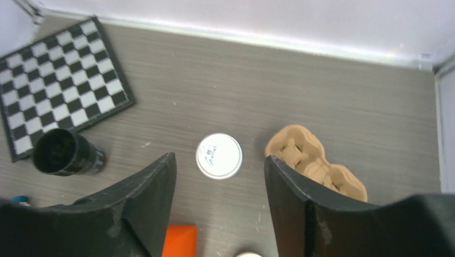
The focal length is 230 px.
Query: narrower than 4 centimeters, the black cup @ (78, 157)? Return a boolean.
Result: false
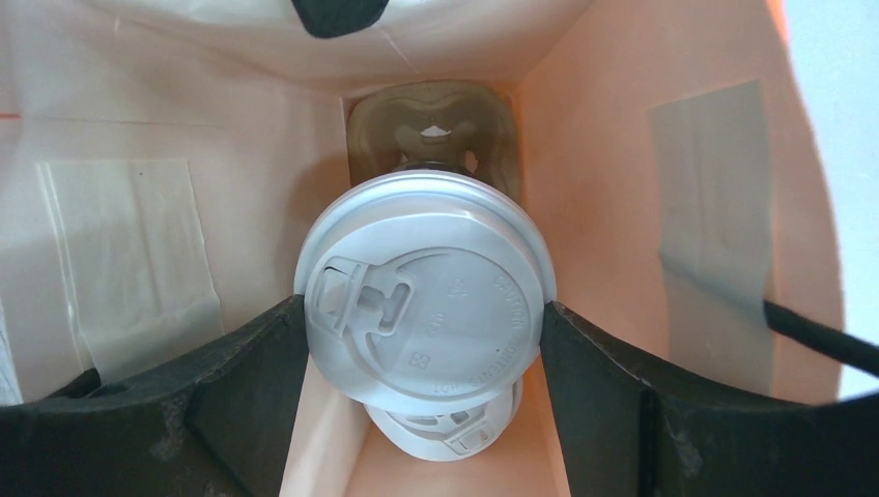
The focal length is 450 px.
Query: narrower than 5 centimeters, the white sip lid @ (425, 284)? Return a boolean.
Result: false
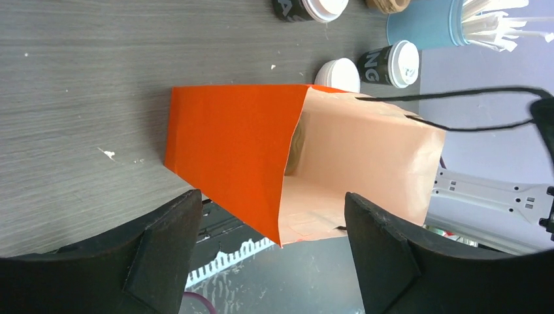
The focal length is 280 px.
Query: narrower than 5 centimeters, the bag @ (370, 154)? Return a boolean.
Result: false
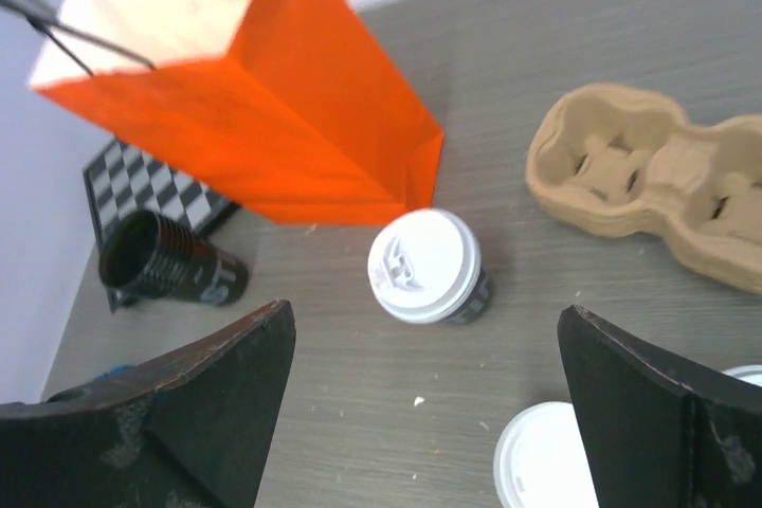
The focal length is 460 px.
Query: narrower than 20 centimeters, the cup @ (432, 288)? Return a boolean.
Result: true
